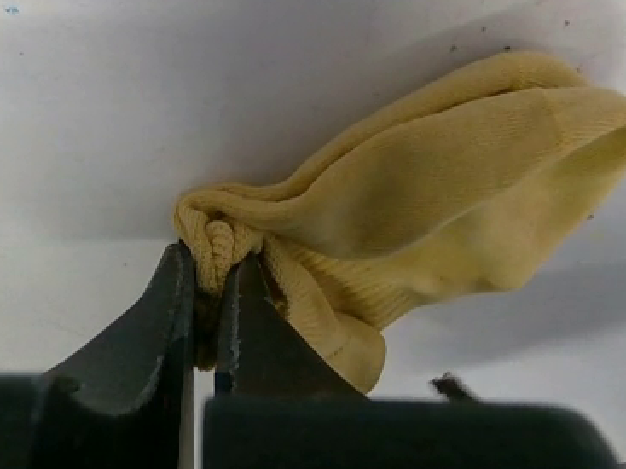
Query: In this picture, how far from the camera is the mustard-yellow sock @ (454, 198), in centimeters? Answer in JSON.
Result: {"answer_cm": 13.2}
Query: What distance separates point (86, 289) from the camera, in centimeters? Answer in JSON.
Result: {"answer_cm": 15.9}
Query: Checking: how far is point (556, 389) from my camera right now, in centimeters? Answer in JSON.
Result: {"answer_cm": 27.5}
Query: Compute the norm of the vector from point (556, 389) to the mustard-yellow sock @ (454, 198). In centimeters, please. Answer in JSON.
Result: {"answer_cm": 17.2}
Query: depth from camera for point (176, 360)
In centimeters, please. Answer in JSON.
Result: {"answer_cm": 8.7}
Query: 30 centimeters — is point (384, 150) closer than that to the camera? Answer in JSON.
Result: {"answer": true}
